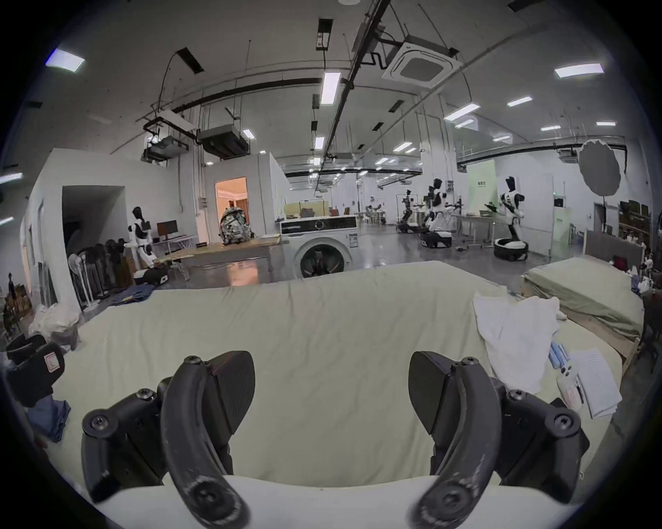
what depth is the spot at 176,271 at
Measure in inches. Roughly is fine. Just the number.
156

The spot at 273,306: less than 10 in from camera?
no

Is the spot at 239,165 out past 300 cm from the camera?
yes

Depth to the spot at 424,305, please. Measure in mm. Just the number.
591

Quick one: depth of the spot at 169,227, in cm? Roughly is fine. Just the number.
415

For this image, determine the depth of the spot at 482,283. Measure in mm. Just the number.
686

